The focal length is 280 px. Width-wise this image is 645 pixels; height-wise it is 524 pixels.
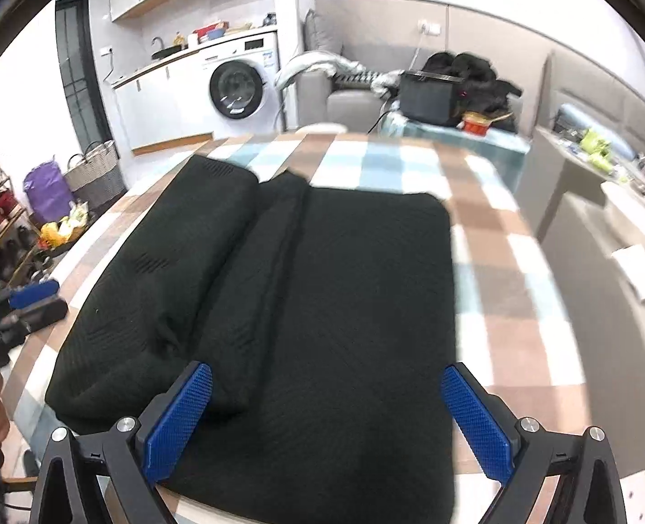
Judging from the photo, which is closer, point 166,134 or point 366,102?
point 366,102

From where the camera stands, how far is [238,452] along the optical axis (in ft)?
0.46

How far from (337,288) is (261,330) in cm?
7.4

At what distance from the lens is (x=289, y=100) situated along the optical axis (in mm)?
1906

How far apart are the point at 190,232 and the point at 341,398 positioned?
0.20m

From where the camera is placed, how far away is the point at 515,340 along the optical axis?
19.9cm

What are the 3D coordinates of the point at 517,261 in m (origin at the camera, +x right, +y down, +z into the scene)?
(0.228, -0.006, 0.271)

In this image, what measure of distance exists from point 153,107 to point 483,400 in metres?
3.31

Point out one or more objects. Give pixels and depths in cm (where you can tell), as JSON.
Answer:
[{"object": "woven basket", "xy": [94, 170]}, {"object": "garment", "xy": [359, 293], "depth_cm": 23.3}, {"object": "tablecloth", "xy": [495, 271], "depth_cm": 26.1}]

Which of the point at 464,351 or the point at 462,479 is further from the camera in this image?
the point at 464,351

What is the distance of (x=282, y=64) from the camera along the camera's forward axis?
1798 mm

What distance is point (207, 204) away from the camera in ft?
0.92

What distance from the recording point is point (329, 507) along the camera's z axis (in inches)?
4.56

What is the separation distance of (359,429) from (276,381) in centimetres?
6.7

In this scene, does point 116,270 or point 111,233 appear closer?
point 116,270

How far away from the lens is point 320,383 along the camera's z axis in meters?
0.18

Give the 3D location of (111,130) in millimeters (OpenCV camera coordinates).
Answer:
(-2415, -1600, 2269)

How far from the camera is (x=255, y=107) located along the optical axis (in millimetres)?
2028
